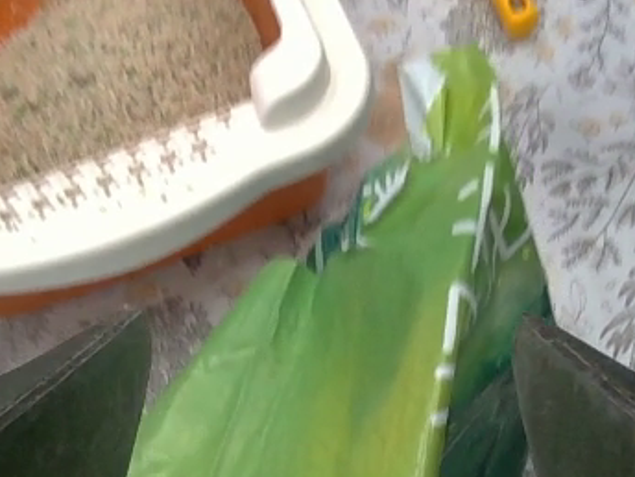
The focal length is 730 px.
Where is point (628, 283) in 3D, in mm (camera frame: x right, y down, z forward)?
(179, 26, 409)

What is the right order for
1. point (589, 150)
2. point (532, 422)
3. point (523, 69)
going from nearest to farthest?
point (532, 422), point (589, 150), point (523, 69)

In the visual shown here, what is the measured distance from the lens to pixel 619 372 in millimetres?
107

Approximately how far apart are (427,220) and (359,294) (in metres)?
0.03

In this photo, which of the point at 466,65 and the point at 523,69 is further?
the point at 523,69

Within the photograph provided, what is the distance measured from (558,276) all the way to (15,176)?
0.34 m

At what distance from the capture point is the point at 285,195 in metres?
0.41

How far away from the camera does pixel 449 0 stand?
0.53 m

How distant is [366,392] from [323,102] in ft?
0.62

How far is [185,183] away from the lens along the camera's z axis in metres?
0.34

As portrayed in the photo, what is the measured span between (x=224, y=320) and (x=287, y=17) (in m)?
0.18

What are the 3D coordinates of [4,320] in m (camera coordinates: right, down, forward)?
(-0.189, 0.050, 0.442)

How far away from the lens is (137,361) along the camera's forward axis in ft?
0.49

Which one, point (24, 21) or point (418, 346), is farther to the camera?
point (24, 21)

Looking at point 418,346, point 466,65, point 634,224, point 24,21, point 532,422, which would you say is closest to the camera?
point 532,422

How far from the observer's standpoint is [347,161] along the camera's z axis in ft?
1.55

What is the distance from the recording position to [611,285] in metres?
0.41

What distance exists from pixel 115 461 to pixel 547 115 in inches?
16.05

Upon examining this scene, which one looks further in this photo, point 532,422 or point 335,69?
point 335,69

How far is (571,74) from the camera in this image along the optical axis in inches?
19.20

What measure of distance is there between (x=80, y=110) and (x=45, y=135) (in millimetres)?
29

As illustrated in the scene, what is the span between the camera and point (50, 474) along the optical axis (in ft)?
0.34

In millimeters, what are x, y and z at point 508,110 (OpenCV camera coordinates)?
(127, -85, 478)
